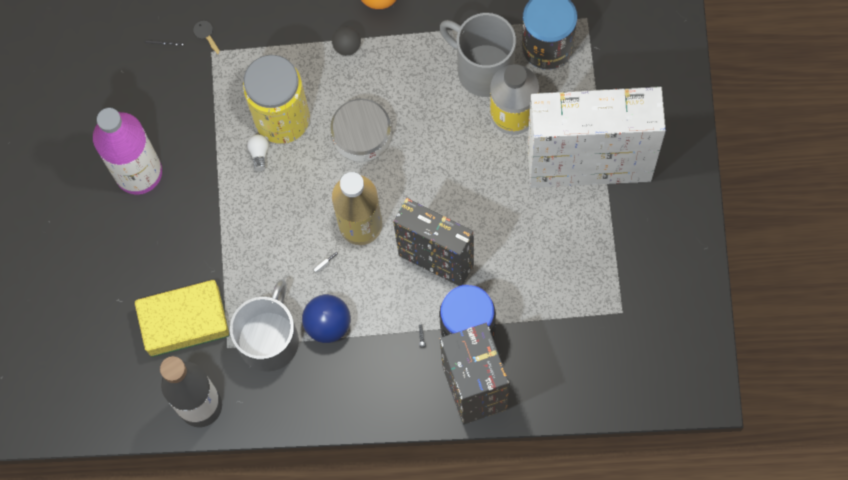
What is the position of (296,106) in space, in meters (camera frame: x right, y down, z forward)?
(-0.174, -0.182, 2.439)

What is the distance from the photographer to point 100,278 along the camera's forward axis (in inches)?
98.20

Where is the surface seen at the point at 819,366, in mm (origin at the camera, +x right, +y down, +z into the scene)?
(671, 215, 3036)

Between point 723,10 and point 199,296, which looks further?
point 723,10

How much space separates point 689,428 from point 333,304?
1.664ft

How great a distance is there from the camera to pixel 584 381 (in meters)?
2.431

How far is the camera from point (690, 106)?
2.541 m

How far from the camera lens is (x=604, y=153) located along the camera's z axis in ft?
7.829

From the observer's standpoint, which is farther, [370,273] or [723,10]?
[723,10]

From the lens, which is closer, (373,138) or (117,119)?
(117,119)

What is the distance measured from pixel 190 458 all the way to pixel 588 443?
2.204ft

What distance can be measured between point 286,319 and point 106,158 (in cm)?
32.9

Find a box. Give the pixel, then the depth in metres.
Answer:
(434, 242), 2.327 metres

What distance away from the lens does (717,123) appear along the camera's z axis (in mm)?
3168

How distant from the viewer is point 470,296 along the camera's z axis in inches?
92.95

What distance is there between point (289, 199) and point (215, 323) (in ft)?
0.703

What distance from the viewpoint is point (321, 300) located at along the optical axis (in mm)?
2411

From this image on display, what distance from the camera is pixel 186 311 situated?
7.984ft
